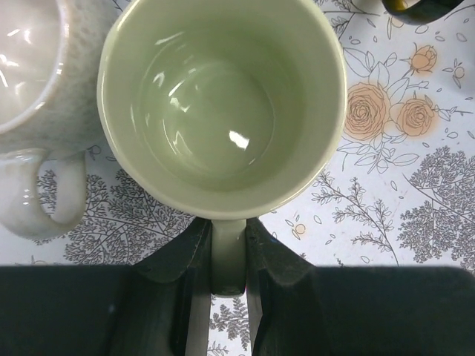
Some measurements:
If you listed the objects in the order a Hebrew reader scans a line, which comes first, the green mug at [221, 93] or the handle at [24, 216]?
the green mug
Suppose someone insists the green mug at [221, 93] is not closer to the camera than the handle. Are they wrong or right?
right
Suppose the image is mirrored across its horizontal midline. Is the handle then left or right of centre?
left
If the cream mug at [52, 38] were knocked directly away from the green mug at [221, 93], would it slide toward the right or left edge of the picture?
left
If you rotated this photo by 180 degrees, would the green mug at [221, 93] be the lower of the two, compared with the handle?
yes
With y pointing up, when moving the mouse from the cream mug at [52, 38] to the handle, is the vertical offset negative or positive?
negative
